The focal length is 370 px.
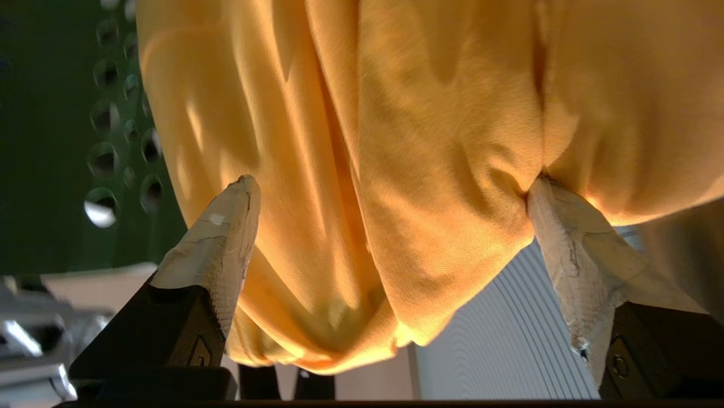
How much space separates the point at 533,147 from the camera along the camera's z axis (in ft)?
0.368

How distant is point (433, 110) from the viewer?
4.59 inches

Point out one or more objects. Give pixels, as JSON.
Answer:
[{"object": "green perforated basket wall", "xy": [68, 141]}, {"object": "yellow cloth", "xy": [406, 170]}]

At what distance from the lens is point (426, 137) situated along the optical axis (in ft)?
0.385

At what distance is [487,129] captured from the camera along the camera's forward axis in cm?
11.4

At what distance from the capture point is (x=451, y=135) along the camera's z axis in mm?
117

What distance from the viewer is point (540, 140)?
11.2 centimetres

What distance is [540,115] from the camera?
0.364ft
